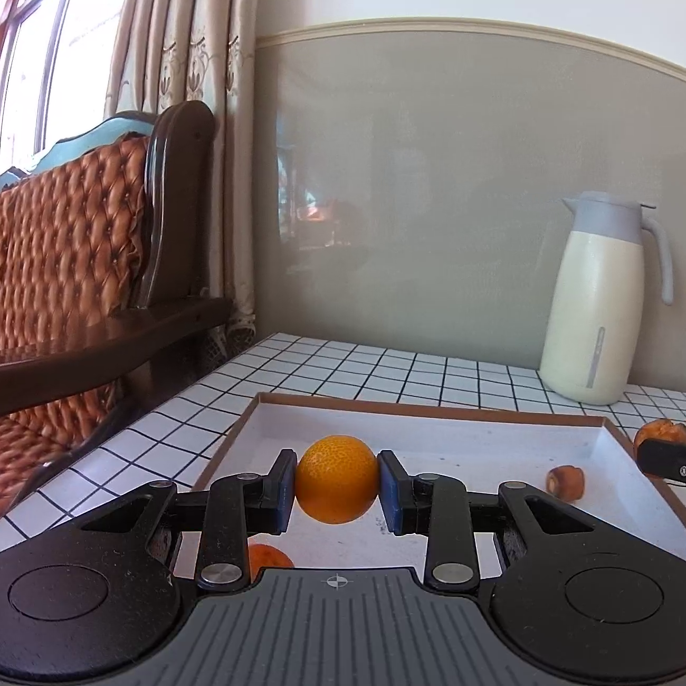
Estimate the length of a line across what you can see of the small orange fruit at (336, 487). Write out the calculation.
Real size: about 3.1 cm
Edges: (336, 435), (336, 523)
Apparent size = 523 - 435 = 88 px
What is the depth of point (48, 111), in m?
0.873
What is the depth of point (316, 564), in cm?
22.2
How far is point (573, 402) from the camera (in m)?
0.452
